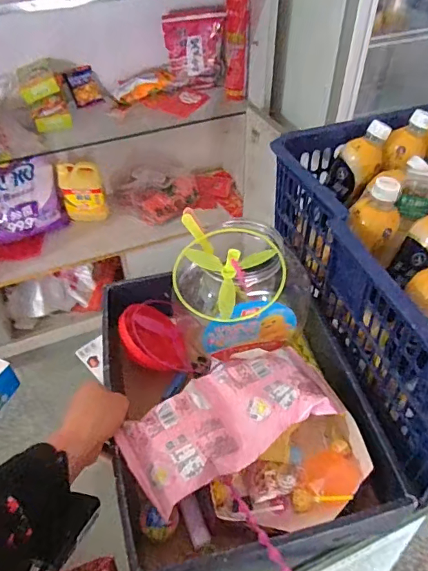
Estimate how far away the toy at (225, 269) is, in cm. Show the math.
Endpoints: (173, 268), (286, 268)
Actual span ~ 13.3 cm
Span in the image = 286 - 173 = 113 px
Focal length ~ 450 px
Depth = focal length * actual span / span in the image = 450 * 13.3 / 113 = 53.0 cm
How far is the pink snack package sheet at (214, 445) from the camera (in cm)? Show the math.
Endpoints: (137, 483), (318, 371)
Actual span ~ 24.0 cm
Span in the image = sqrt((318 - 137)**2 + (483 - 371)**2) = 213 px
Depth = focal length * actual span / span in the image = 450 * 24.0 / 213 = 50.7 cm
